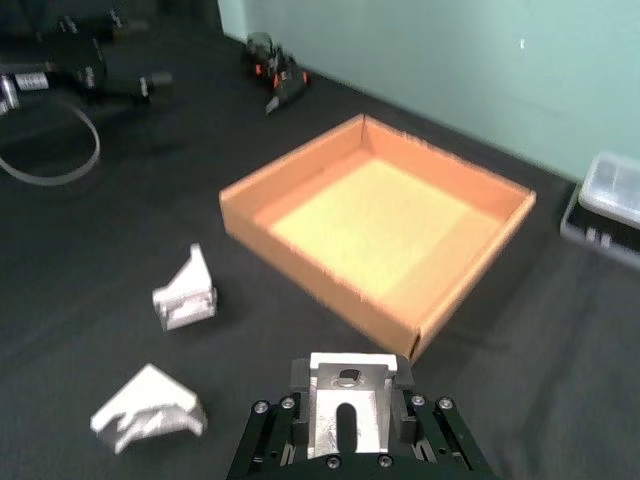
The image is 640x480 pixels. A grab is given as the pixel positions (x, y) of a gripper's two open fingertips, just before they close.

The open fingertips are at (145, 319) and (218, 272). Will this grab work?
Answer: Yes

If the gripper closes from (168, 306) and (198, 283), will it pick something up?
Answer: No

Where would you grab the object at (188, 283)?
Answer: [[161, 284], [242, 321]]

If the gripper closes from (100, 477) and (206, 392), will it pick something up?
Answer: Yes

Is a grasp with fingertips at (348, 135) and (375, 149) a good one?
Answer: No

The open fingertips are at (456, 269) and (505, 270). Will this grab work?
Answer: No

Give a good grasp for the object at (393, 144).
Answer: [[446, 266], [500, 294]]

